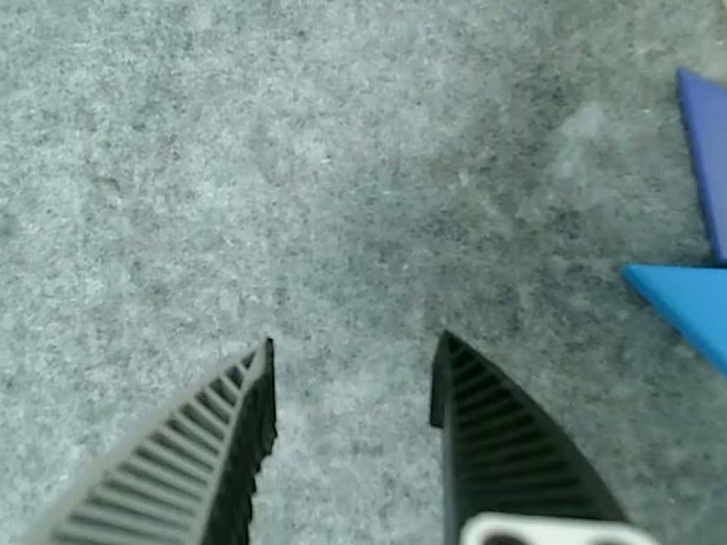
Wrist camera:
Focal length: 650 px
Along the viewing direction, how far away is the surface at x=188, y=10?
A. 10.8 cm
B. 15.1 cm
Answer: B
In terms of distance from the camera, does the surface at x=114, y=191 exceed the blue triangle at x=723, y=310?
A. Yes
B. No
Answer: A
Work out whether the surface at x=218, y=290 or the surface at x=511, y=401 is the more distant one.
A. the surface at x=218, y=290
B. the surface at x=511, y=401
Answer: A
